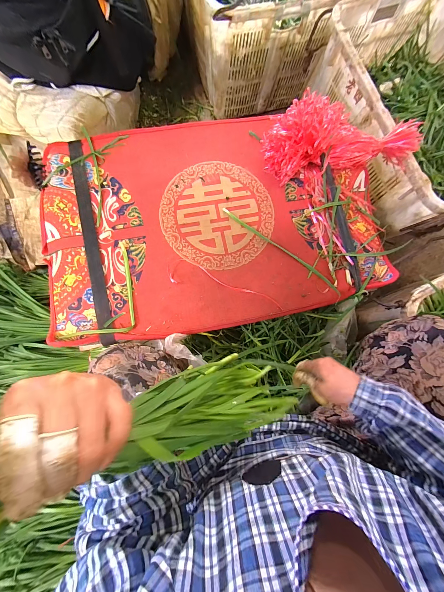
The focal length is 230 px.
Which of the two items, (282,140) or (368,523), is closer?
(368,523)

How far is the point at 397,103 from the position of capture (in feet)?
2.40

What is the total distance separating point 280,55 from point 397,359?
3.238ft

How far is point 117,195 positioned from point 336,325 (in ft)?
1.93

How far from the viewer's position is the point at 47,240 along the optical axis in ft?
1.61

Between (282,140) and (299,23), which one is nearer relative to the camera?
(282,140)

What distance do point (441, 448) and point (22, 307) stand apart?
0.90 m

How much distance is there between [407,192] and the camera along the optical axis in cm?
61.2

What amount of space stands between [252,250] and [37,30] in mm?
659

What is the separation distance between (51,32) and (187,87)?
24.13 inches

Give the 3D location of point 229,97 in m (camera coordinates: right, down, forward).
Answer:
(0.030, -0.754, 0.858)

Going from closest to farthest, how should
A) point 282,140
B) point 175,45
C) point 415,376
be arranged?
point 415,376
point 282,140
point 175,45

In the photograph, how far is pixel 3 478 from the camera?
0.11m

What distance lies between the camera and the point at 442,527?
17.0cm

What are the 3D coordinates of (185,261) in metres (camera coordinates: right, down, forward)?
(-0.080, -0.076, 0.500)

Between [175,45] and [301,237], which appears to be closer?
[301,237]

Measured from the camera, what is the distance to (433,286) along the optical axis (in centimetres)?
51.5

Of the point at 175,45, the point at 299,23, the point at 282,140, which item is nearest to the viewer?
the point at 282,140

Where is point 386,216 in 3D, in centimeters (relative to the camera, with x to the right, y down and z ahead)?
(52.4, -25.5, 72.2)

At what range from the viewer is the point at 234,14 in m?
0.60

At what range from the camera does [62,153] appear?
0.51 meters

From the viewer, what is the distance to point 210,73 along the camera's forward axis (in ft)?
2.64

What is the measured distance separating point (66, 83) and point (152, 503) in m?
0.93
